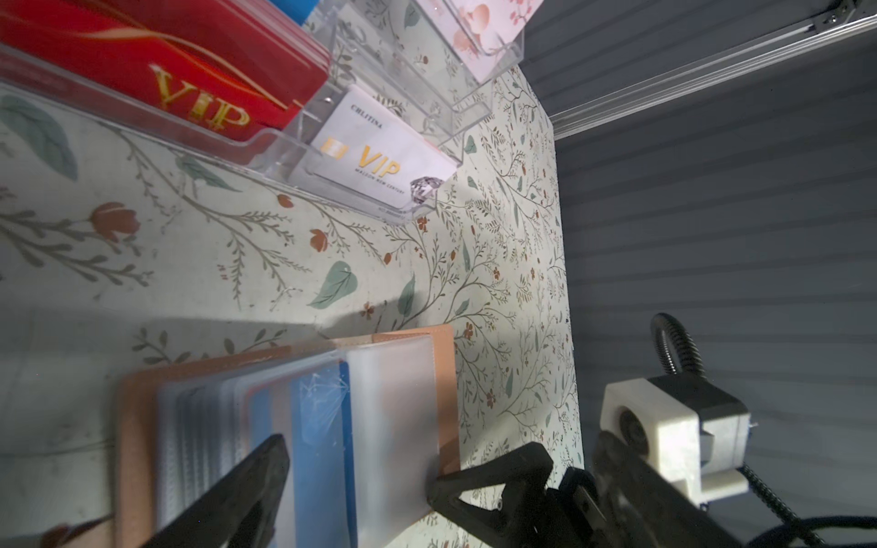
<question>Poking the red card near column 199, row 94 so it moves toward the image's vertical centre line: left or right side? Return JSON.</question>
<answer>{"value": "left"}</answer>
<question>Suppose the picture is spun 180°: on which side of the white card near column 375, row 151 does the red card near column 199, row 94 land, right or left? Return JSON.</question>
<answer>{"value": "right"}</answer>
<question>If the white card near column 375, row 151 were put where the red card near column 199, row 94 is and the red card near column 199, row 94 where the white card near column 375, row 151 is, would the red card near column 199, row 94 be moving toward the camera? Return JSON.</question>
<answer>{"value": "no"}</answer>
